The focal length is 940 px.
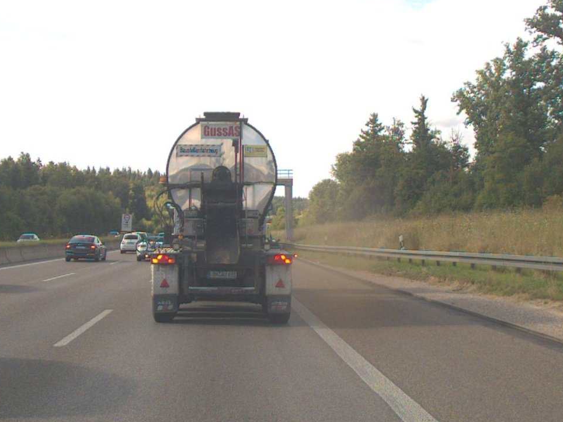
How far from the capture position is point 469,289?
87.0 feet

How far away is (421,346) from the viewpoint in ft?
42.7

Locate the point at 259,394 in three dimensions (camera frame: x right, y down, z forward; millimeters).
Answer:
(-219, 1680, 8993)

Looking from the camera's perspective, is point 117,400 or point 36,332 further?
point 36,332

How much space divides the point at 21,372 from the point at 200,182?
676 centimetres

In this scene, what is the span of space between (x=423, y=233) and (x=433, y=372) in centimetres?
3790

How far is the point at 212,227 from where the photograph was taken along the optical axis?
16293 mm

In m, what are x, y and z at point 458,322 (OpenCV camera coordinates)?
(3.15, 1.89, 16.91)

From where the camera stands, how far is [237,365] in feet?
36.0

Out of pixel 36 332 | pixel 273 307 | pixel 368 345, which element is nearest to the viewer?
pixel 368 345

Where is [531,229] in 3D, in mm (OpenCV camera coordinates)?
(9519, 688, 36474)

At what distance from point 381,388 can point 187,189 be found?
7734 mm

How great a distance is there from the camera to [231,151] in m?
16.6

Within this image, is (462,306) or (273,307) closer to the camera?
(273,307)

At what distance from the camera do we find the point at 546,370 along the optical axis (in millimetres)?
10990

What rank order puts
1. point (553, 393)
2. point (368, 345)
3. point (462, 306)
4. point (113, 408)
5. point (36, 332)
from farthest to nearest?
point (462, 306), point (36, 332), point (368, 345), point (553, 393), point (113, 408)

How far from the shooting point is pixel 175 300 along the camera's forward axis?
15.8 meters

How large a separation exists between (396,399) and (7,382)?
3.95 meters

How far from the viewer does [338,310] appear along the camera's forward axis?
62.7ft

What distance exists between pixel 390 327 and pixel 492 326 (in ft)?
6.38

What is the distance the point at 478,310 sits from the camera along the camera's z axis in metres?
19.2

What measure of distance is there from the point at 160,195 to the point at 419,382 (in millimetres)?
7508

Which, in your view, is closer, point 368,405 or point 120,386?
point 368,405
